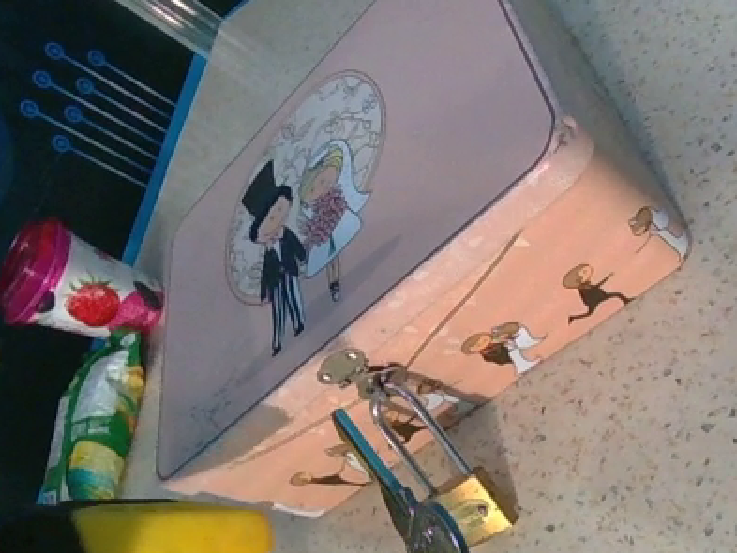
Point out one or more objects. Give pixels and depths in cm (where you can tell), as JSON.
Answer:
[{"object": "padlock", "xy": [482, 505], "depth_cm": 27.3}, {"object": "key", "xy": [404, 495]}, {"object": "tin", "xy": [385, 195], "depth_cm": 28.7}]

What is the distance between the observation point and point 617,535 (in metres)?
0.244

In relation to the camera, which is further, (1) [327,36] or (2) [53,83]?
(2) [53,83]

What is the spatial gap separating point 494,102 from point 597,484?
143mm

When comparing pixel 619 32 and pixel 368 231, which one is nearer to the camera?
pixel 368 231

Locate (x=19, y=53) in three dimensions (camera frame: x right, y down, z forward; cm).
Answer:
(-35.7, -22.8, 81.2)

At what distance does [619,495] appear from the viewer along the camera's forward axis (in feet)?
0.819

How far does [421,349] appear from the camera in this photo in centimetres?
28.1

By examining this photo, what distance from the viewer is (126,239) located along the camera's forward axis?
0.848 meters

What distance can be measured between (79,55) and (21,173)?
0.154m

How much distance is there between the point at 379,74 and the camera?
33.1 centimetres

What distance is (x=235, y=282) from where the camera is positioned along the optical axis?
358 millimetres

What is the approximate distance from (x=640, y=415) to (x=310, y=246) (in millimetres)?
151

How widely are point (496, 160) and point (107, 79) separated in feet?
2.391

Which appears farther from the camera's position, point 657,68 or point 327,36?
point 327,36

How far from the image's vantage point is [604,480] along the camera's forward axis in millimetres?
257

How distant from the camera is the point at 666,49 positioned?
1.060 ft

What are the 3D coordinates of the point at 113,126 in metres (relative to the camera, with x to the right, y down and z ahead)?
(-0.281, -0.165, 0.862)
